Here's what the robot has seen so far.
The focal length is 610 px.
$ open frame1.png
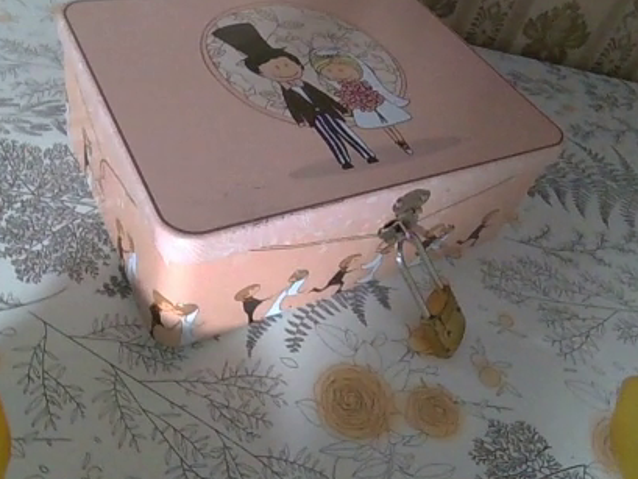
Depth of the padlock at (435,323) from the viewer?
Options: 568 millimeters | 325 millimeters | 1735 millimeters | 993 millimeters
325 millimeters
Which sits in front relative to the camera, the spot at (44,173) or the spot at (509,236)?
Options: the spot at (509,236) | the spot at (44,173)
the spot at (44,173)
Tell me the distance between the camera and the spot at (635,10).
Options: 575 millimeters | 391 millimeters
575 millimeters
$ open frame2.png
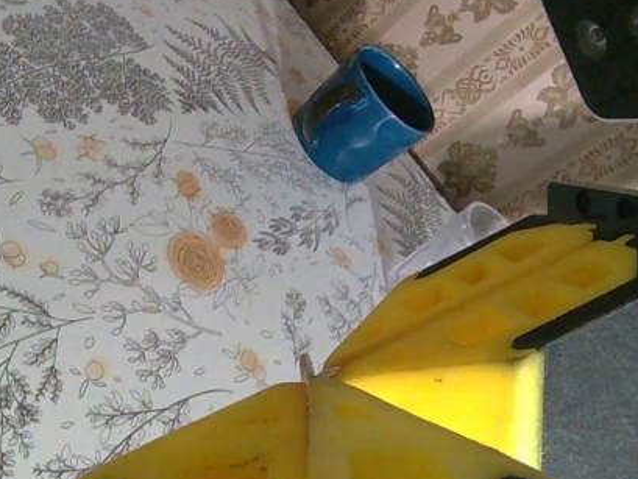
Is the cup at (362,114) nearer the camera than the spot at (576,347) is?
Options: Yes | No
No
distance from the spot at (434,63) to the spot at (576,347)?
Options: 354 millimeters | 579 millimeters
579 millimeters
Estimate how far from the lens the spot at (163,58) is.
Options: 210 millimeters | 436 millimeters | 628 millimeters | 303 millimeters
436 millimeters
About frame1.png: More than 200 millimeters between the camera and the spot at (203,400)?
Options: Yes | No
Yes
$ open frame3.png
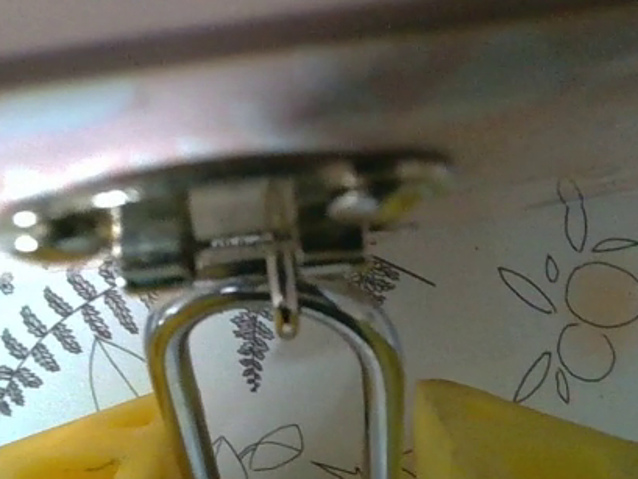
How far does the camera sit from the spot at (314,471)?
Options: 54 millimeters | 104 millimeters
104 millimeters
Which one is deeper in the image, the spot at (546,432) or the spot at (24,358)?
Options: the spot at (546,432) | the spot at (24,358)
the spot at (24,358)
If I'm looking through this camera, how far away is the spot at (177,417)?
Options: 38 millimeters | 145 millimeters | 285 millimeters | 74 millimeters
74 millimeters
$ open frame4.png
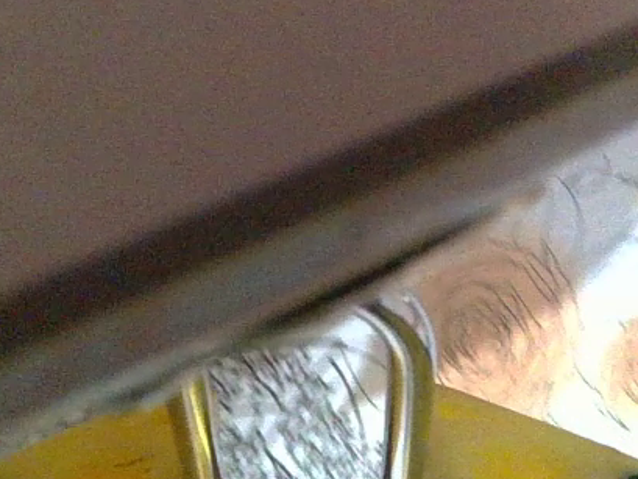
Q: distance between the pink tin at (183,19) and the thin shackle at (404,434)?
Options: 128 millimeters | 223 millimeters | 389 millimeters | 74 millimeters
74 millimeters
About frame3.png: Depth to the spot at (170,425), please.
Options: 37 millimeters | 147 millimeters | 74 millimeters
74 millimeters
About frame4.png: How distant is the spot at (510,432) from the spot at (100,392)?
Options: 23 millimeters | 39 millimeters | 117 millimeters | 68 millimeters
68 millimeters
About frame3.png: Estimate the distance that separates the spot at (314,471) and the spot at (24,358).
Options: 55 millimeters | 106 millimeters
55 millimeters
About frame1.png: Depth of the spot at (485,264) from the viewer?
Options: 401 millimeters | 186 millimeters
401 millimeters
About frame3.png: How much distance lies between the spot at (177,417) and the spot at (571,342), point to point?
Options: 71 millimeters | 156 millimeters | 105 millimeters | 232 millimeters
71 millimeters
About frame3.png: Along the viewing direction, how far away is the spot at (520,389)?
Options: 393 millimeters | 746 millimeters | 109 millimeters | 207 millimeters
109 millimeters
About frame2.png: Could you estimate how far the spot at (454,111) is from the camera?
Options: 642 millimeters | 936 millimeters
642 millimeters
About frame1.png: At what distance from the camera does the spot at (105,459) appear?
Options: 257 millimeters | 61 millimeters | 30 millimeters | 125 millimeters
257 millimeters
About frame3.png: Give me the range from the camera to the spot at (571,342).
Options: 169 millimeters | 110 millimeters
110 millimeters
